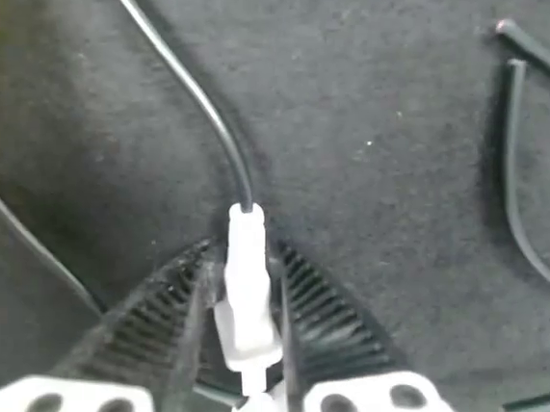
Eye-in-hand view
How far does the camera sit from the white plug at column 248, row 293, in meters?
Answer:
approximately 0.114 meters
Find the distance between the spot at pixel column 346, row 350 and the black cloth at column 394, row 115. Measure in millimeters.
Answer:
approximately 59 millimeters
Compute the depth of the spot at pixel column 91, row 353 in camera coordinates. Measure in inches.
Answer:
approximately 3.4 inches
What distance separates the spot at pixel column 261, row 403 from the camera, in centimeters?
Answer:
approximately 12.6 centimeters
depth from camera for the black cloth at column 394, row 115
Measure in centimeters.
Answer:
approximately 11.2 centimeters
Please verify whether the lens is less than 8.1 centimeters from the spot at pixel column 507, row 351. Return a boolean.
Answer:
false
